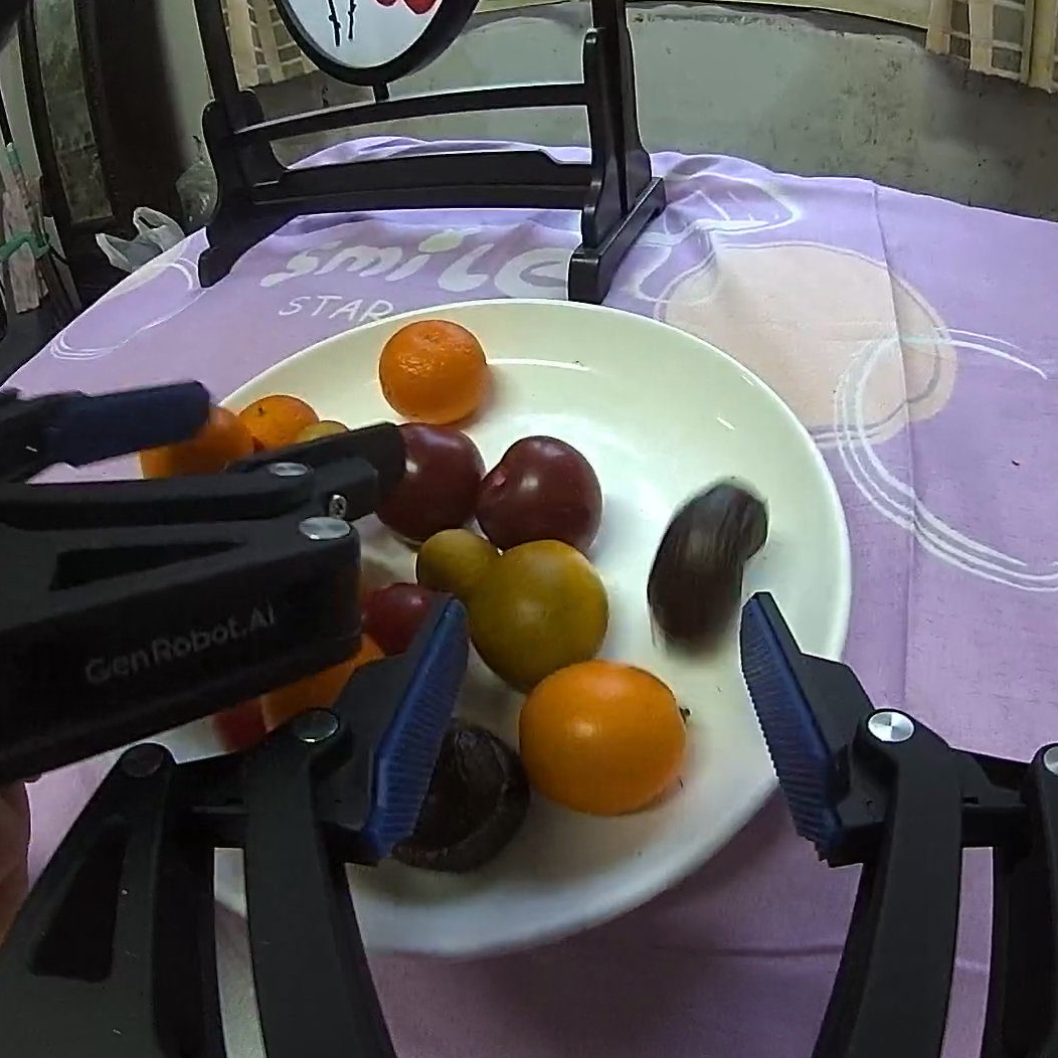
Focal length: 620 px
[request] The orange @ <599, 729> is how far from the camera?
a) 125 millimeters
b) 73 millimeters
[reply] a
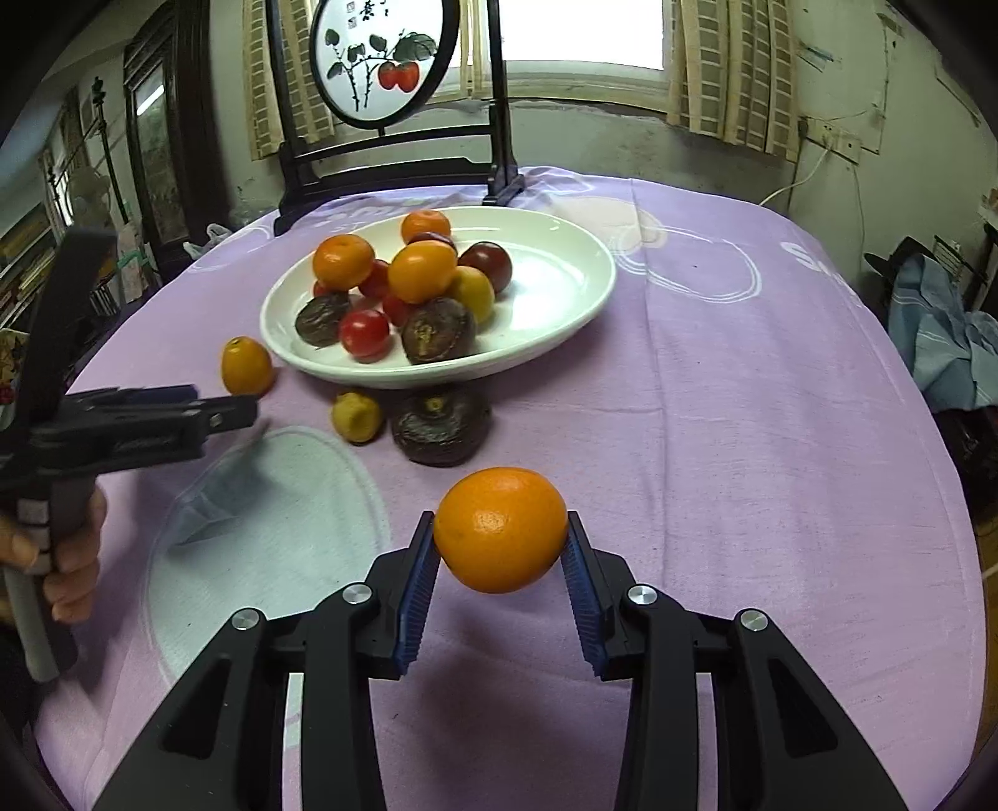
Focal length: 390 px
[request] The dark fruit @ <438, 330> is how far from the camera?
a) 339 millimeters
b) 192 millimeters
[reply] b
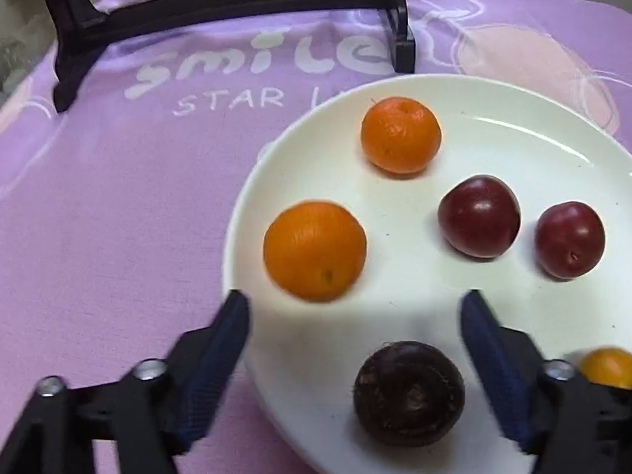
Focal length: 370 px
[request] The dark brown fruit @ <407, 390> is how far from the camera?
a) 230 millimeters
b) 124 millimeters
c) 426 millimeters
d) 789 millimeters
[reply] b
